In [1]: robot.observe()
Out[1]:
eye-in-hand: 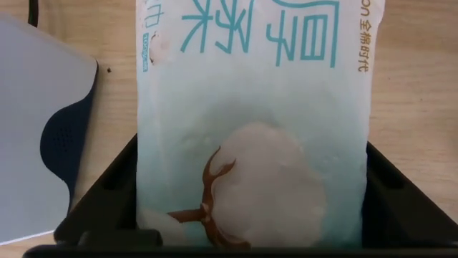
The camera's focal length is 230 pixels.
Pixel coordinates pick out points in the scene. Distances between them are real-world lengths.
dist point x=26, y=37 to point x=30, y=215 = 92 mm.
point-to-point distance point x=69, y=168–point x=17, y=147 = 36 mm.
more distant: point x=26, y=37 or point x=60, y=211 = Point x=60, y=211.
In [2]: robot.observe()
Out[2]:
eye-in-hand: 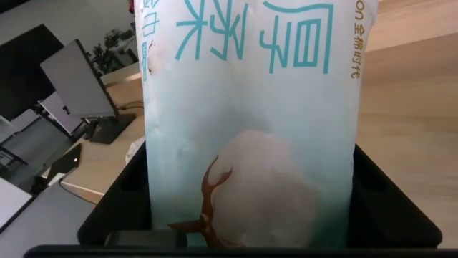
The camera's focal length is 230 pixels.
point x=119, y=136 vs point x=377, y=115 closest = Point x=377, y=115.
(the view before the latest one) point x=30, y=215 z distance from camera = 123 mm.
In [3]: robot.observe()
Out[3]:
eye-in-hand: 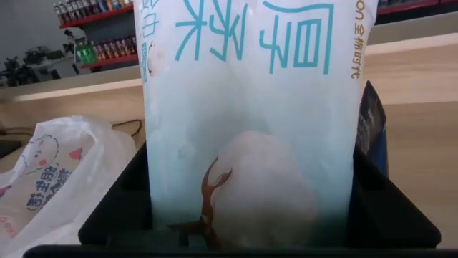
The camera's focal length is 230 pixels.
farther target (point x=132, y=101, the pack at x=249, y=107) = Point x=132, y=101.
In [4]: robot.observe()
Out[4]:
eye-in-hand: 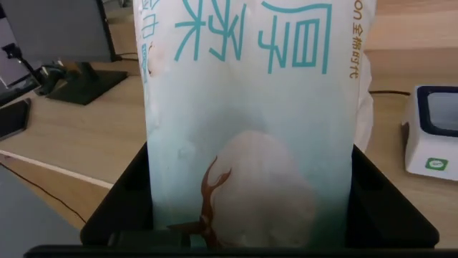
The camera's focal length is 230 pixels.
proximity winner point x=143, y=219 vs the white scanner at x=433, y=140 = Point x=143, y=219.
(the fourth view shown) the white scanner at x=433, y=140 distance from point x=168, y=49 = 305 mm.
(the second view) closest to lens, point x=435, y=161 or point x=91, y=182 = Point x=435, y=161.
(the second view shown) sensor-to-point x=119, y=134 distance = 1003 mm.
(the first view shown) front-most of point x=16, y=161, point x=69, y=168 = Point x=16, y=161.
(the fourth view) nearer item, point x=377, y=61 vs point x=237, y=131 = Point x=237, y=131.
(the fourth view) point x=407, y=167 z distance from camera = 275 mm.
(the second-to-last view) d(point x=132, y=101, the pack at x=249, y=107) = 720 mm.
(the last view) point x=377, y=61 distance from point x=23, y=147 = 840 mm.
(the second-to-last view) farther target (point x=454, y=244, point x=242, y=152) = Point x=454, y=244.
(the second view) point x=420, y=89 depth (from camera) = 426 mm.
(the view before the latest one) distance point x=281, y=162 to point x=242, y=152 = 13 mm.
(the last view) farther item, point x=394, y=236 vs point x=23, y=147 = Point x=23, y=147.
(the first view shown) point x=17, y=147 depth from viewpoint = 113 mm.
